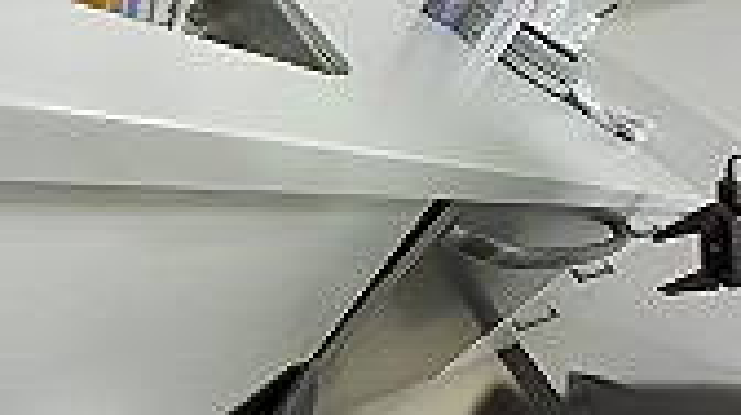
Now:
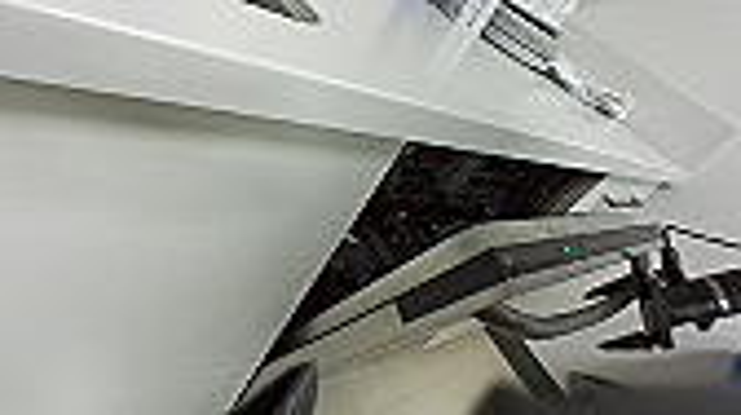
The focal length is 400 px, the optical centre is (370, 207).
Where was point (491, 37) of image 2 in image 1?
[513, 64]
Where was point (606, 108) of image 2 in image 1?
[623, 130]
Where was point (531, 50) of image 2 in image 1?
[547, 74]
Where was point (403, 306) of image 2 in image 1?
moved
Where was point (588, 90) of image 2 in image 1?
[609, 115]
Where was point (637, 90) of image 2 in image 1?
[655, 110]
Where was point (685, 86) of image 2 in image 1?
[705, 108]
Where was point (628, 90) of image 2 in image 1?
[646, 112]
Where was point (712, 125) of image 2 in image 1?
[733, 148]
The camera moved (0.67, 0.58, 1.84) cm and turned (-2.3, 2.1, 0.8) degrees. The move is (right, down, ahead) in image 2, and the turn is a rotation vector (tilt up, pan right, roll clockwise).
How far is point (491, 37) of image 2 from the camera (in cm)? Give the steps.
In image 1: (513, 64)
Lens distortion: small
With the camera's turn undone = (513, 64) rotated by (2.3, -2.1, -0.8) degrees = (497, 46)
Parallax in y = 46 − 37 = 9 px, too small to triangulate
Depth by eye ≈ 96.7 cm
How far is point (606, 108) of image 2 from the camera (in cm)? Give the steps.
In image 1: (623, 130)
Lens distortion: small
With the camera's turn undone = (623, 130) rotated by (2.3, -2.1, -0.8) degrees = (604, 112)
Parallax in y = 112 − 108 = 4 px, too small to triangulate
Depth by eye ≈ 111.5 cm
